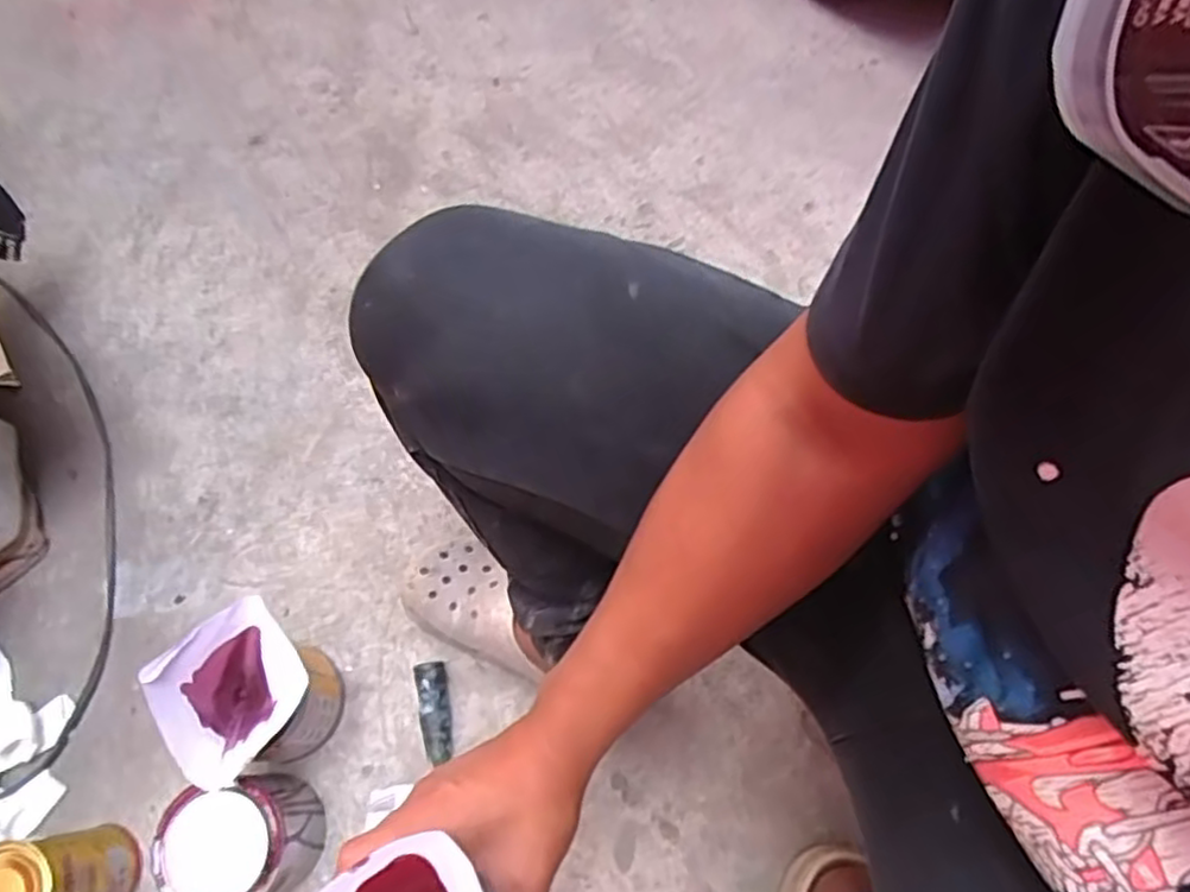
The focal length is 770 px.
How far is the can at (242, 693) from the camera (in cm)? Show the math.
Endpoints: (169, 754), (326, 654)
Real size ≈ 15.4 cm
Apparent size = √((326 − 169)² + (754 − 654)²) = 186 px
Depth = focal length × real size ÷ apparent size = 770 × 15.4 ÷ 186 = 63.8 cm
